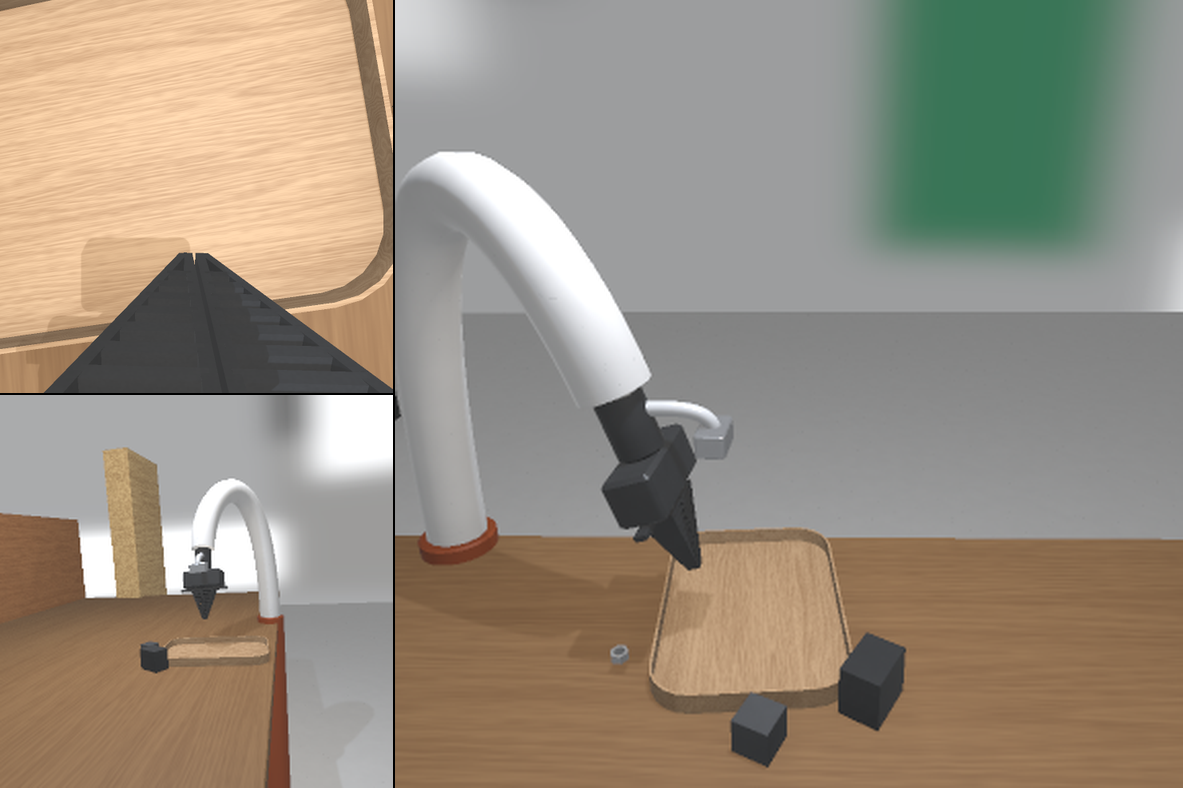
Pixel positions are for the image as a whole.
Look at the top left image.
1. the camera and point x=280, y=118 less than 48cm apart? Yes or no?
yes
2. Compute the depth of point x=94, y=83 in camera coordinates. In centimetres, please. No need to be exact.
Looks like 20cm.
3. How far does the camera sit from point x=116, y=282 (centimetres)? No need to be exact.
20cm, roughly.
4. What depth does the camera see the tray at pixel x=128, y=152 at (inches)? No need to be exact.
Depth: 8in.
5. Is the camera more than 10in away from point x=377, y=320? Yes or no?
no
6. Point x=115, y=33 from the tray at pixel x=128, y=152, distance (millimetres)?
The distance is about 67mm.
